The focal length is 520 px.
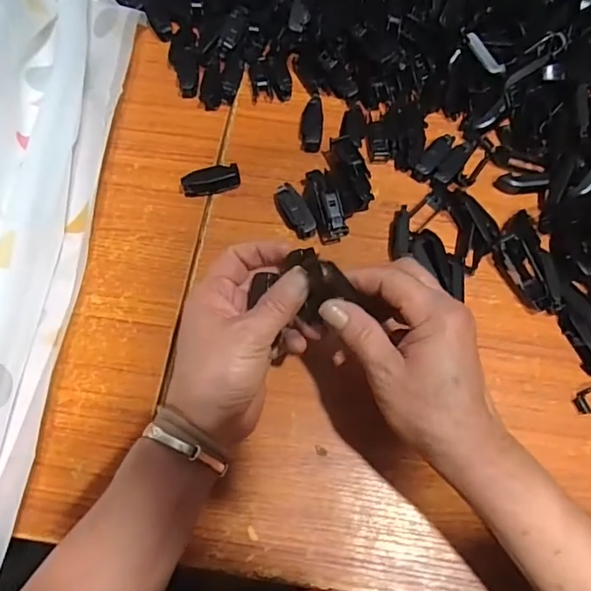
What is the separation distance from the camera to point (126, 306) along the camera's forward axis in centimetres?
40.9

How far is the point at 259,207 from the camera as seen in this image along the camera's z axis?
17.38 inches

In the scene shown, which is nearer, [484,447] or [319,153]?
[484,447]

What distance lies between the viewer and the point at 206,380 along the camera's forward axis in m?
0.30

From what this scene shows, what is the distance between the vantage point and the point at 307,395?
385 mm

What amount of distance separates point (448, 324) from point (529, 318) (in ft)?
0.55

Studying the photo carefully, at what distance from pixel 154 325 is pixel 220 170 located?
5.62 inches

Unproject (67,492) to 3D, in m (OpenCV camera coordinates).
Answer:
(-0.156, 0.135, 0.355)

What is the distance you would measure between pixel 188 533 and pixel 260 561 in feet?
0.21

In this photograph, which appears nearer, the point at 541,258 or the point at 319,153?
the point at 541,258

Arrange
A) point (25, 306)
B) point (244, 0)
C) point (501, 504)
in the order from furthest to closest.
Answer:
point (244, 0)
point (25, 306)
point (501, 504)

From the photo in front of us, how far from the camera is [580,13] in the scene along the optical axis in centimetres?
47.7

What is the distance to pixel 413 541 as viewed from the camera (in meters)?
0.35

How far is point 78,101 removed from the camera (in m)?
0.45

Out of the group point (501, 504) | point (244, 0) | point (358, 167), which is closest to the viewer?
point (501, 504)

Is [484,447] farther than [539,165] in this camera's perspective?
No

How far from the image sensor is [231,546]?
1.133ft

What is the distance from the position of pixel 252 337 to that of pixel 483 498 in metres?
0.15

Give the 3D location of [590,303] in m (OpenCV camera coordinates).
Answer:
(0.224, 0.006, 0.393)

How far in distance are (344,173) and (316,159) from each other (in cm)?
4.7

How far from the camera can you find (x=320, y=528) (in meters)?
0.35

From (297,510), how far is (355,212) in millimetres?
240

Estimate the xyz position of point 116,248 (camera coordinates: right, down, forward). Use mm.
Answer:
(-148, -39, 427)
